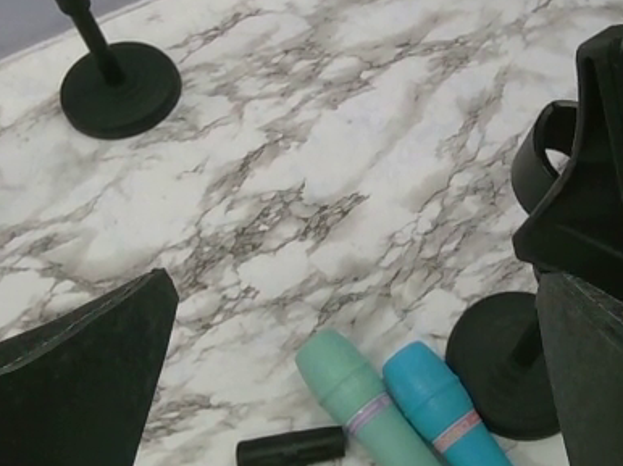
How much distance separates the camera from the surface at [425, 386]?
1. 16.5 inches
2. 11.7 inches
1
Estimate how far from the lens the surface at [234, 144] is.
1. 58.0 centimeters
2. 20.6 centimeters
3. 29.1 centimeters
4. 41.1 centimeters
1
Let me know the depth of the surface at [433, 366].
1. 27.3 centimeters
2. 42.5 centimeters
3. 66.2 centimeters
2
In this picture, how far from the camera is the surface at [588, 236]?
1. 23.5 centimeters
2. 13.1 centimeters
1
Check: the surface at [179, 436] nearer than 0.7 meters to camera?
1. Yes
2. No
1
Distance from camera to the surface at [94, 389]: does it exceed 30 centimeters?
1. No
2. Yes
1
